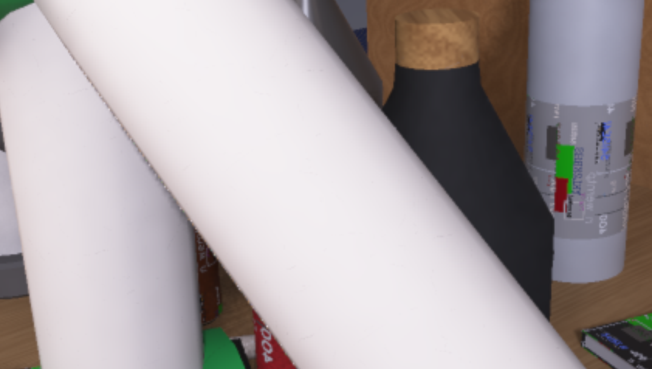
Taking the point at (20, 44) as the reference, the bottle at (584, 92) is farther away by 20.6 inches.
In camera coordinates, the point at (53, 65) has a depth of 11.5 inches.
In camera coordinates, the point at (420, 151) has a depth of 14.2 inches.
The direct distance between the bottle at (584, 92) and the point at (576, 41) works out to 1.6 inches.
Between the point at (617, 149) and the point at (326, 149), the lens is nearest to the point at (326, 149).
